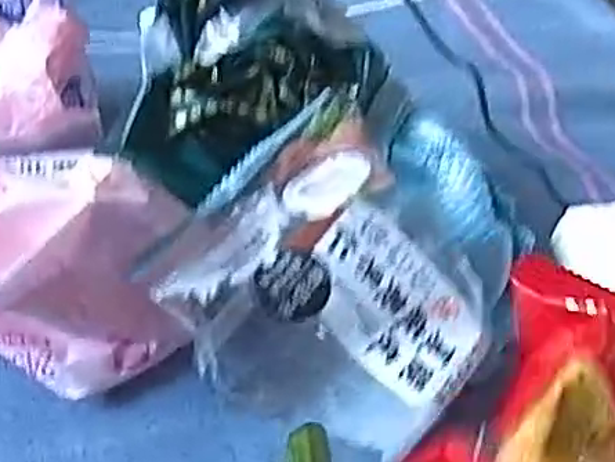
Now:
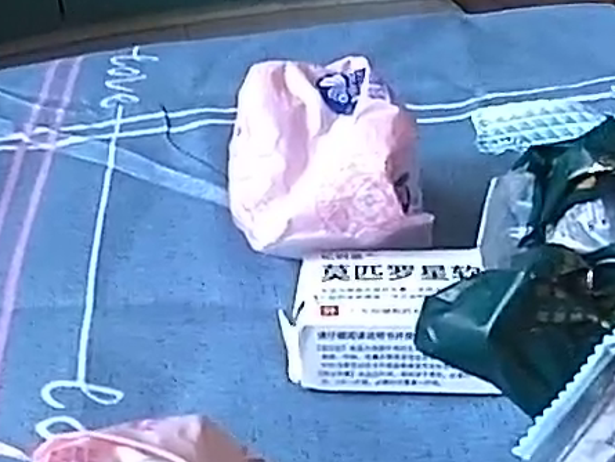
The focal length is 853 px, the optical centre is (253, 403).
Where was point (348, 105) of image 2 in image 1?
[20, 15]
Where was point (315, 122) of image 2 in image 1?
out of view
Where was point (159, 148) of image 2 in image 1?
out of view
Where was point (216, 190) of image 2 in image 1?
out of view
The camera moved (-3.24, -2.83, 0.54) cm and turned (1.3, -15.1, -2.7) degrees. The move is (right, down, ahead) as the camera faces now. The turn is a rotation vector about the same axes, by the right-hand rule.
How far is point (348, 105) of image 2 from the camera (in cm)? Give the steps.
Match in image 1: (20, 15)
Lens distortion: too large to triangulate
Depth by eye ≈ 26.4 cm
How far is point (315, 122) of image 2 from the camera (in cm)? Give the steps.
Match in image 1: out of view, so can't triangulate
Depth by eye ≈ 26.6 cm
